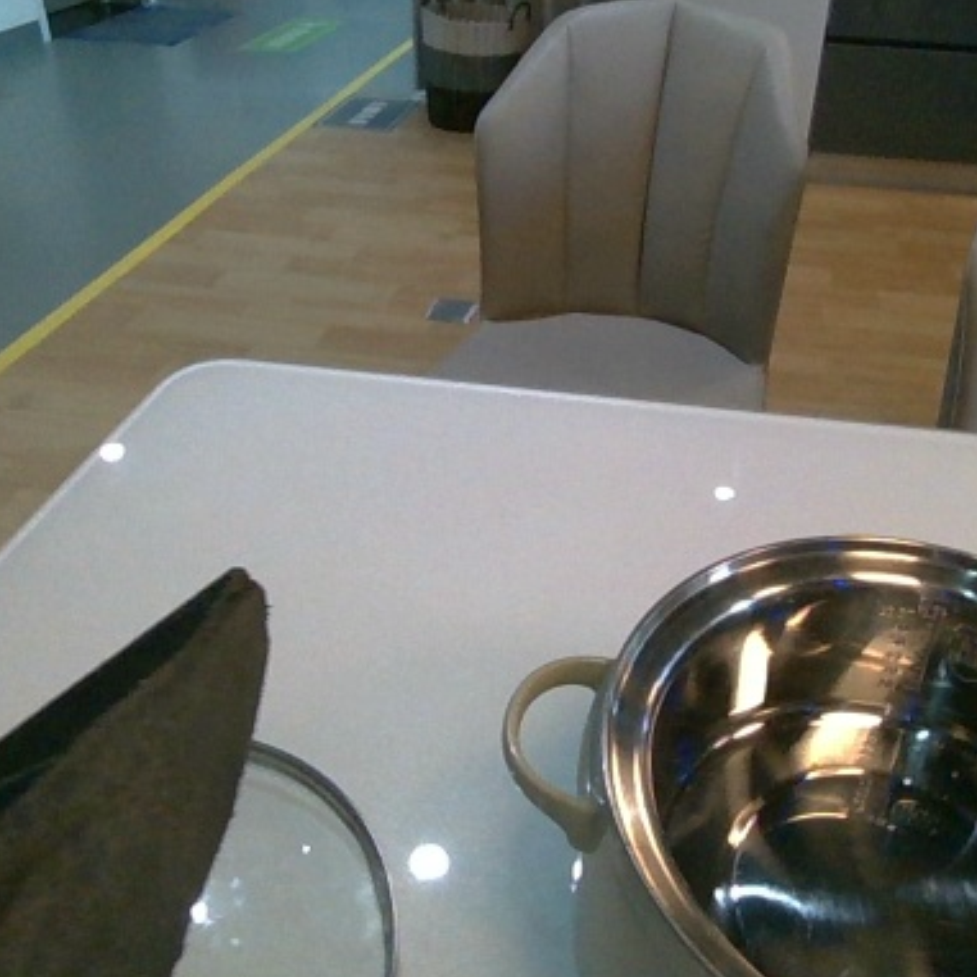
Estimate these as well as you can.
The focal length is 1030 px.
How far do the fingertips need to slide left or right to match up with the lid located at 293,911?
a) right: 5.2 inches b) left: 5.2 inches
b)
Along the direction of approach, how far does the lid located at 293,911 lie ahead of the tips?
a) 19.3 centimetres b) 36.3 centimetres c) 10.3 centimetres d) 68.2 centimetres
a)
